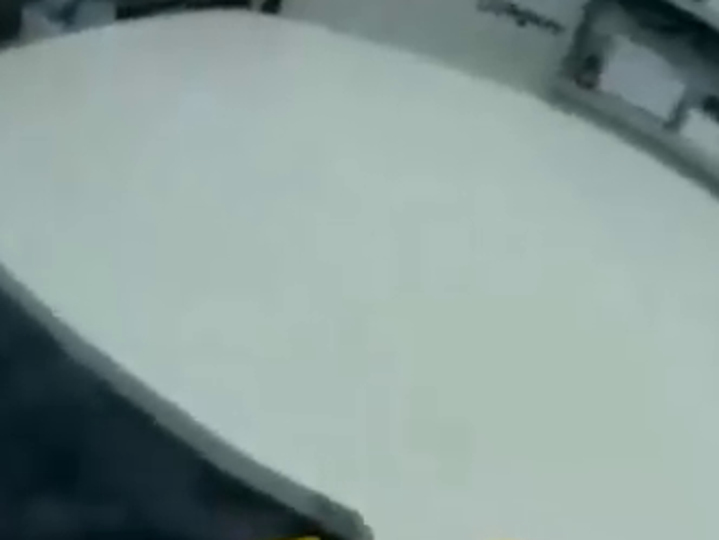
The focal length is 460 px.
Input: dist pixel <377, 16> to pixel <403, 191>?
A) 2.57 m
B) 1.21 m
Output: A
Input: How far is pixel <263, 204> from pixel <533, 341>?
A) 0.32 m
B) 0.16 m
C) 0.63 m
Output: B
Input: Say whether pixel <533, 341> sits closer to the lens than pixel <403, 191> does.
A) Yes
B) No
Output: A
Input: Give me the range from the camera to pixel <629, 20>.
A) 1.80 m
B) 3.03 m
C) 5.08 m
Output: A
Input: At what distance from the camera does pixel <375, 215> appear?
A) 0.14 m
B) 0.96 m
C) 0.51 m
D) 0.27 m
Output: D
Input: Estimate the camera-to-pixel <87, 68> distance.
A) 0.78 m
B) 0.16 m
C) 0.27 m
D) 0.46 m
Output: D
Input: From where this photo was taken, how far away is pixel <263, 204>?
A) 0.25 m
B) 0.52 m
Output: A
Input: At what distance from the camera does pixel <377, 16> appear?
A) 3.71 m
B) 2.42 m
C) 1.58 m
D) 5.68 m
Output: B
